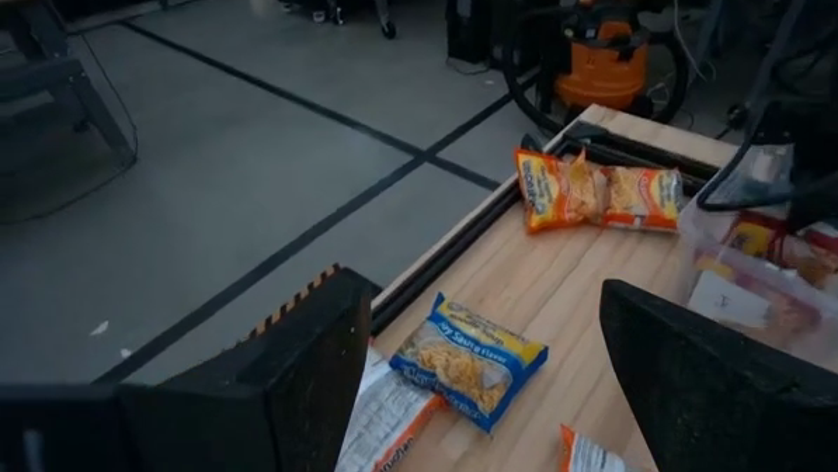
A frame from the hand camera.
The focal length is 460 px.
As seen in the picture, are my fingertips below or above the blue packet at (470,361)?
above
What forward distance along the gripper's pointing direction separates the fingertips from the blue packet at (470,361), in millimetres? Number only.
275
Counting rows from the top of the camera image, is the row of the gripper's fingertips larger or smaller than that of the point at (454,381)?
smaller
